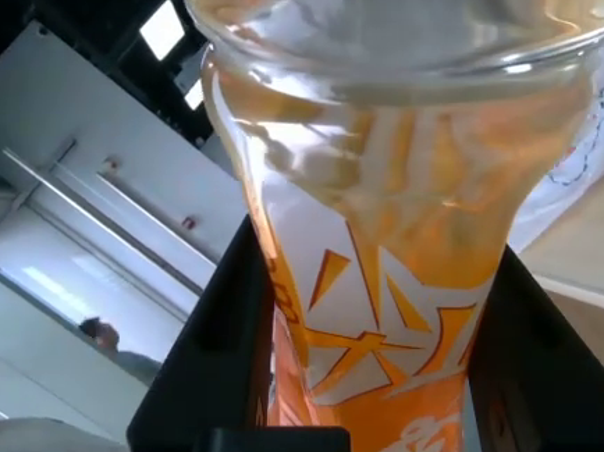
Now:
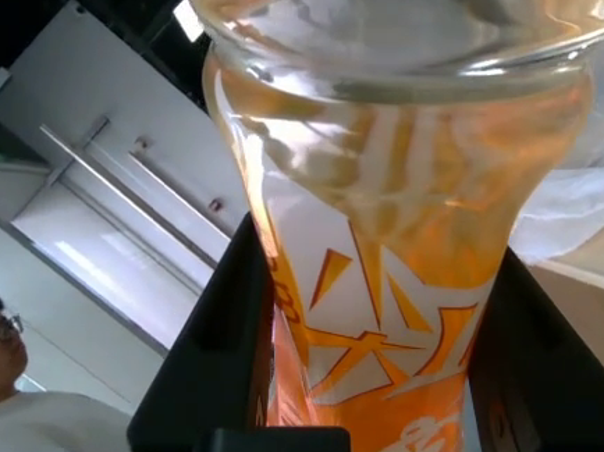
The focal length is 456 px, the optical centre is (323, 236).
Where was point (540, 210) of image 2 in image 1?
hidden
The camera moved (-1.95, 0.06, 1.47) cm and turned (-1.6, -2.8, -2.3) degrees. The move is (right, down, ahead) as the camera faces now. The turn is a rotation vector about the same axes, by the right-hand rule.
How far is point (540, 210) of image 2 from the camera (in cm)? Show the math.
Same point in image 1: hidden, so can't triangulate
Depth ≈ 44.8 cm
